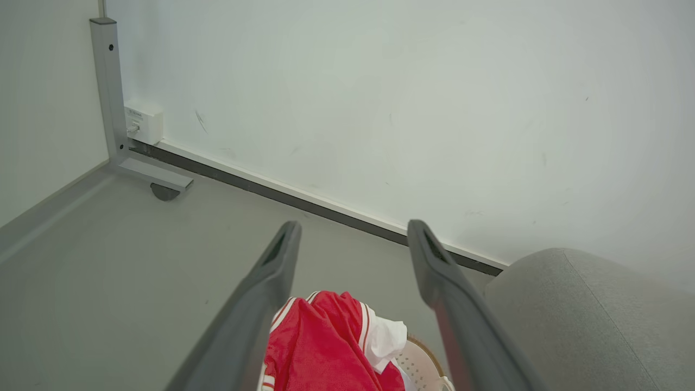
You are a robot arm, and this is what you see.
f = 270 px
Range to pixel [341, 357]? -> approx. 42.6 centimetres
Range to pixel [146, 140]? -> approx. 72.0 centimetres
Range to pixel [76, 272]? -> approx. 48.7 centimetres
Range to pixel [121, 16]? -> approx. 58.5 centimetres
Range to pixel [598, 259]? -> approx. 56.3 centimetres
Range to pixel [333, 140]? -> approx. 72.5 centimetres
